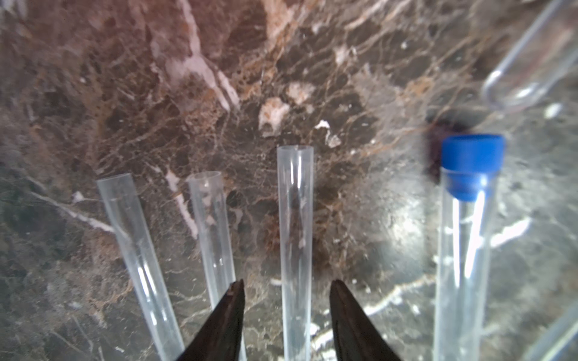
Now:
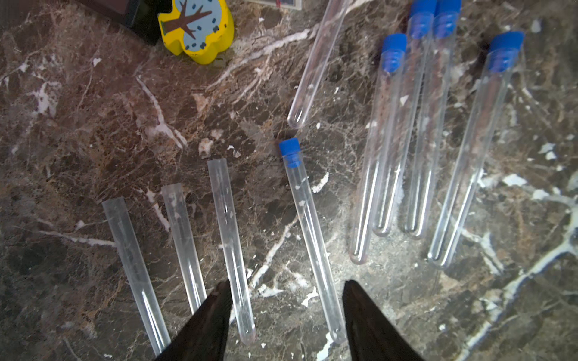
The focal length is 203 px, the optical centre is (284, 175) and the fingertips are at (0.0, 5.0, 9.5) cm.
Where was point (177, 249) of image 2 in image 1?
[206, 266]
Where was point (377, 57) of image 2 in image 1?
out of view
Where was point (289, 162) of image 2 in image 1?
[456, 188]
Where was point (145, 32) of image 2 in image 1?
out of view
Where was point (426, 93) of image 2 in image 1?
out of view
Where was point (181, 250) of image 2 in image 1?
[213, 269]
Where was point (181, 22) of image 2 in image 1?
out of view
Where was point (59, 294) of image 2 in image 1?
[63, 271]
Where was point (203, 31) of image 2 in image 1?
out of view
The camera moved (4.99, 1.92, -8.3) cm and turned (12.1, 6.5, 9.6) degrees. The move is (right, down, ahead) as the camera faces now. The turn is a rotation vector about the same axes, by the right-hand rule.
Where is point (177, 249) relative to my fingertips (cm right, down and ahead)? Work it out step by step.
In image 1: (206, 266)
Lens distortion: small
Without the rotation = (206, 266) rotated by (-12.1, -6.5, -9.6) degrees = (189, 348)
Shift in y = 348 − 249 = 99 px
Pixels from centre = 348 − 175 = 173 px
Depth = (focal length × move down − pixels from centre × move ahead) ÷ shift = (203 × 1.92 − 173 × (-8.3)) ÷ 99 = (389.76 − (-1435.9)) ÷ 99 = 1825.66 ÷ 99 = 18.4 cm
Right of the camera ≈ -9.6 cm
Down from the camera ≈ 6.3 cm
From the fingertips = (right, down, depth) − fingertips = (-9.6, 6.3, 18.4) − (0.0, 5.0, 9.5) = (-9.6, 1.3, 8.9) cm
Between the fingers? no
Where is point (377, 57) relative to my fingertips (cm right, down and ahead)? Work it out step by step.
In image 1: out of view, so can't triangulate
Depth by eye ≈ 15.6 cm
Right of the camera ≈ 7.1 cm
Down from the camera ≈ -8.5 cm
From the fingertips = (right, down, depth) − fingertips = (7.1, -8.5, 15.6) − (0.0, 5.0, 9.5) = (7.1, -13.5, 6.1) cm
Between the fingers? no
